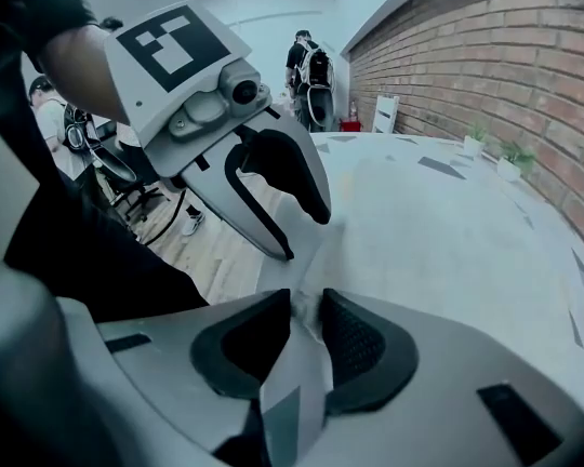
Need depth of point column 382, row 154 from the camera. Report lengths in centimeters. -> It's roughly 28.2 cm from the lens.
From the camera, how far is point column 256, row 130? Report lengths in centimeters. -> The depth is 10.8 cm.
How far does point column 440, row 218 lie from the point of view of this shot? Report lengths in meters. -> Approximately 0.145 m.
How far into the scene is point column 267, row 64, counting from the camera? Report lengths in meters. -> Around 1.670 m.
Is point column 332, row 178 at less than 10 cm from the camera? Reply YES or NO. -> NO
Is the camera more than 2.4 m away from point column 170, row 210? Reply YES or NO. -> NO
